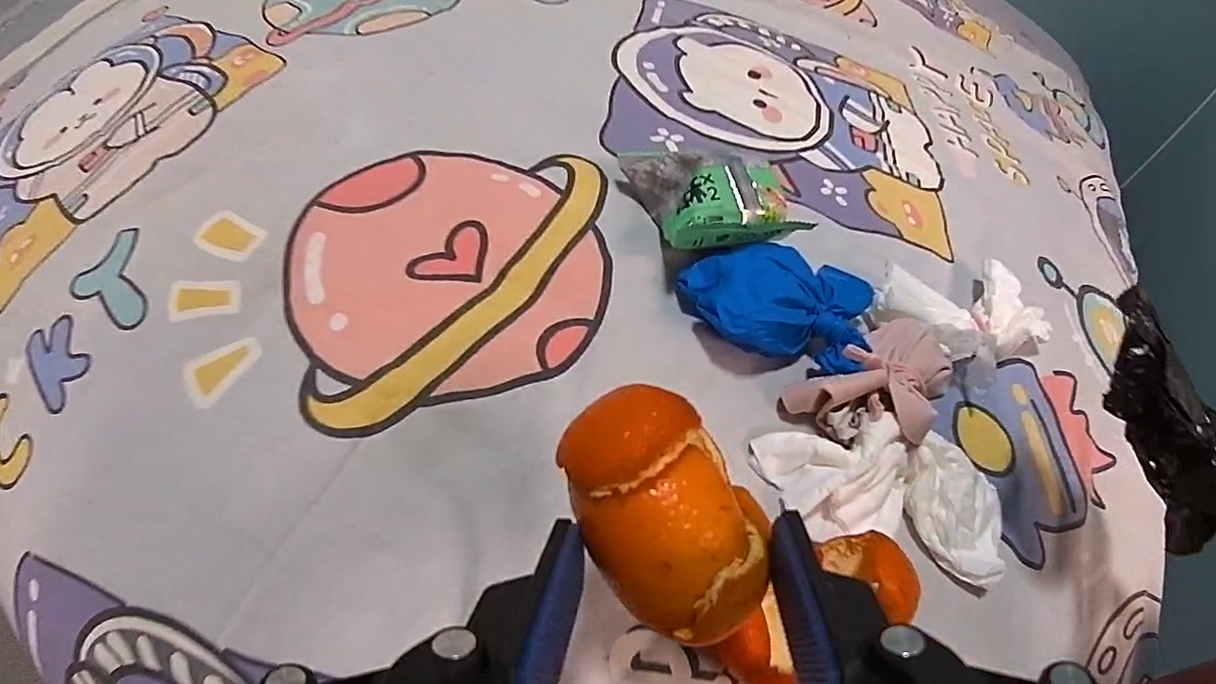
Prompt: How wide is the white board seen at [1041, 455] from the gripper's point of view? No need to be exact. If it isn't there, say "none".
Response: none

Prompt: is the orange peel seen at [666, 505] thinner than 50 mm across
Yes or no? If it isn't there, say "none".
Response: yes

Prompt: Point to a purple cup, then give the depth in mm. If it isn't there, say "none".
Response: none

